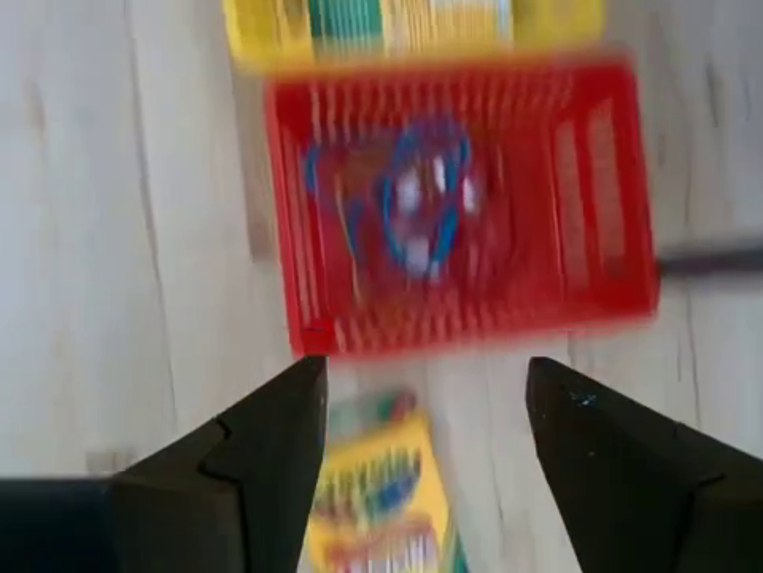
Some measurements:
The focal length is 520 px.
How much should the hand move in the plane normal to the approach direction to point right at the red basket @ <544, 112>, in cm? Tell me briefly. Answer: It's 6.9 centimetres right and 4.8 centimetres up.
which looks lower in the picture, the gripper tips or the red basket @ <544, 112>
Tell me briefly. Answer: In the picture, the gripper tips appear lower than the red basket @ <544, 112>.
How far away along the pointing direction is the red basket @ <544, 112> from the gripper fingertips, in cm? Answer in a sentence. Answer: Only counting the approach direction, the red basket @ <544, 112> is forward of the fingertip plane by 16.8 centimetres.
